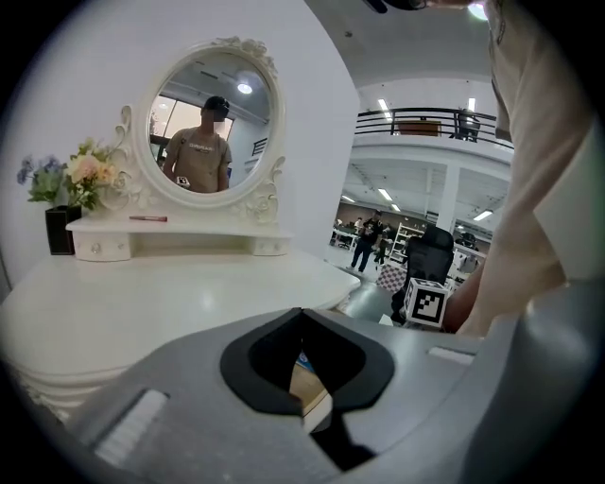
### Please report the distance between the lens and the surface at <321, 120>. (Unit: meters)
around 0.72 metres

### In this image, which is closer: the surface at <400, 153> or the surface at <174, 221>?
the surface at <174, 221>

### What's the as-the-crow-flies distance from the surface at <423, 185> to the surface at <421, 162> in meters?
around 1.67 metres

